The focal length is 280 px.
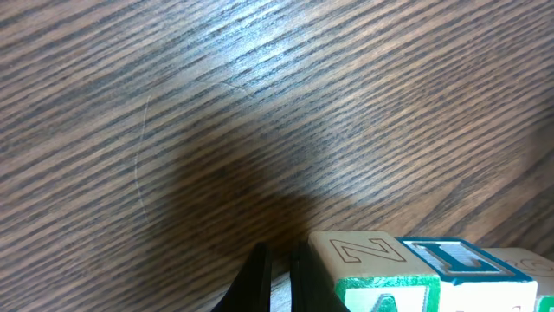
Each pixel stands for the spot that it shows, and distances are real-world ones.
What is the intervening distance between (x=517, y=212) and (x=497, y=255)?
20 millimetres

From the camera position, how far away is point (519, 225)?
110mm

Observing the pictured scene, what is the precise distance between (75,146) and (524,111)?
0.514 feet

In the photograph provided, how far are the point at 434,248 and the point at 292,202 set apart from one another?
0.051 meters

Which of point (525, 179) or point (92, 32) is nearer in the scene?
point (92, 32)

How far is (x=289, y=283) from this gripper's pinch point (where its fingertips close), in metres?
0.015

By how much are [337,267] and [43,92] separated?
0.330 ft

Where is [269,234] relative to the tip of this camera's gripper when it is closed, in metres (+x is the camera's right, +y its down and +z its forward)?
(-0.002, -0.007, 0.003)

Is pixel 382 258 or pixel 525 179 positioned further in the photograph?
pixel 525 179

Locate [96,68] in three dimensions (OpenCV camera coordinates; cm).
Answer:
(-5.6, -2.7, 8.5)

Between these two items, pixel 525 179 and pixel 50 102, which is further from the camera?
pixel 525 179

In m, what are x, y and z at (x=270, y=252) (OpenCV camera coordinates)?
(-0.003, 0.032, 0.095)

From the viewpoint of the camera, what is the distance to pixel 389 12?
9.3 centimetres

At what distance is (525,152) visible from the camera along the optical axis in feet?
0.347

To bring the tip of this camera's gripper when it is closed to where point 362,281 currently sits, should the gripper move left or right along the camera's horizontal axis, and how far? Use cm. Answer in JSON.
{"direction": "right", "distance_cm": 2.2}

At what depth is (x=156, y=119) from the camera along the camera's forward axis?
89 mm

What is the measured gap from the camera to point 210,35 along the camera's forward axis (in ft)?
0.289

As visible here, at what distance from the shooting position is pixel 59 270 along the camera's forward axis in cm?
9.2

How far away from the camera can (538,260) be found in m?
0.099

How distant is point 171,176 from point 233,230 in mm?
28

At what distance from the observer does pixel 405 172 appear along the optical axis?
0.332ft

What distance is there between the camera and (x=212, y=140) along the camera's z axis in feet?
0.302

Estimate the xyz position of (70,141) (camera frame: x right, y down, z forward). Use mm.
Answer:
(-65, -5, 87)

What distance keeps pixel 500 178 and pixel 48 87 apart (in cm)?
15.9
